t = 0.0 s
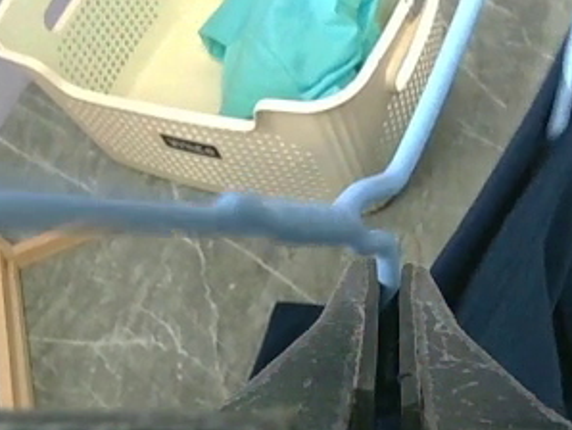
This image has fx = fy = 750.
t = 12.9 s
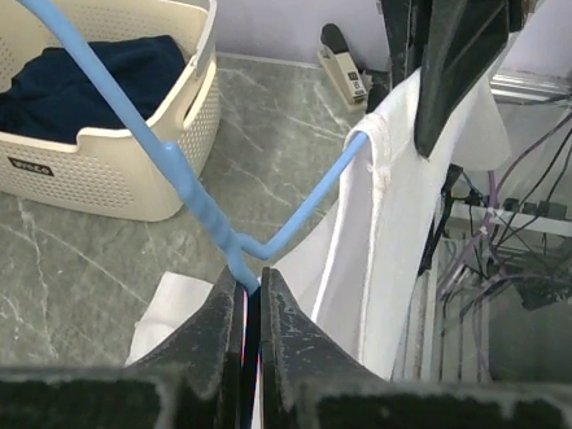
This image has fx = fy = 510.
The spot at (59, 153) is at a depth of 0.548 m.
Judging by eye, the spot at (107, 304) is 0.609 m from the camera.
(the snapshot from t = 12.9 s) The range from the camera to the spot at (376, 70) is 0.883 m.
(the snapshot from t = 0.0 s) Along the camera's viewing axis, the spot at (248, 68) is 0.741 m out.
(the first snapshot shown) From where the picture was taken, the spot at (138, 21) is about 0.861 m away.
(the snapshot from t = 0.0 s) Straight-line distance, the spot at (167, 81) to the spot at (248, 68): 0.157 m.
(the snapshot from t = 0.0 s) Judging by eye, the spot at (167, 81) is 0.866 m from the camera.
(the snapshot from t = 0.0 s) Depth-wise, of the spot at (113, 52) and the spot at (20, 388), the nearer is the spot at (20, 388).
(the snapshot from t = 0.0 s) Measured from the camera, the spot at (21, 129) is 0.903 m away.
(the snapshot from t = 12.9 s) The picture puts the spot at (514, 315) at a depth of 1.051 m.
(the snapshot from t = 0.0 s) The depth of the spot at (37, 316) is 0.773 m.
